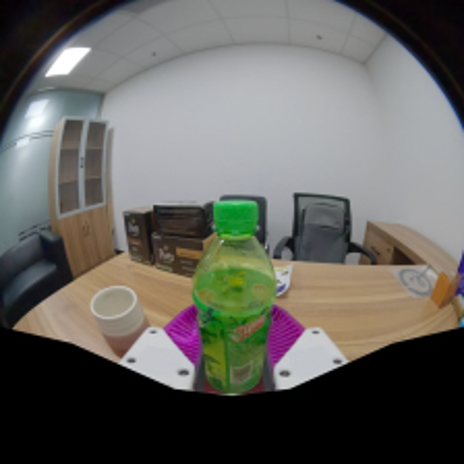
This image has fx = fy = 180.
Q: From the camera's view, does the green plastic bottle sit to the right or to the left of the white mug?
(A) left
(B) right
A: B
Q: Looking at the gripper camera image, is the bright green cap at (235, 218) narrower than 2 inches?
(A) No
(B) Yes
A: B
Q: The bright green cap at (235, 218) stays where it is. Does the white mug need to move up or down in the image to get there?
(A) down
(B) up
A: B
